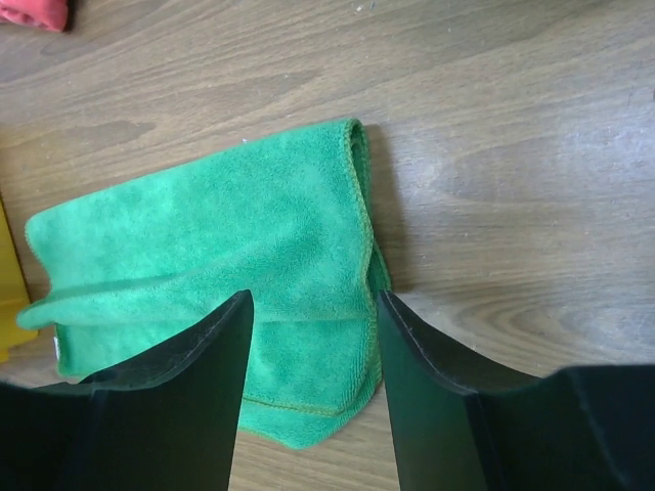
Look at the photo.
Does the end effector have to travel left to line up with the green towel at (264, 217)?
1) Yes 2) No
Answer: 1
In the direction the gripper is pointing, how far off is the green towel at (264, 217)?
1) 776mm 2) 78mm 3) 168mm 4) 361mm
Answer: 2
